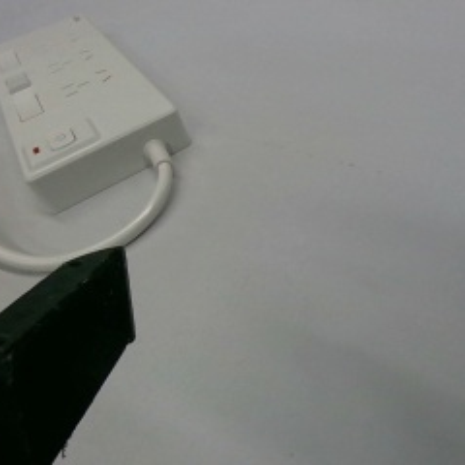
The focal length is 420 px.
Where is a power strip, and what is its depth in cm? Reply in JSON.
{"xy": [84, 107], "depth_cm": 24.6}
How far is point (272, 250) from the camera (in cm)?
18.5
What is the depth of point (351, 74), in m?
0.271
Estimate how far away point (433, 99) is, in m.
0.239
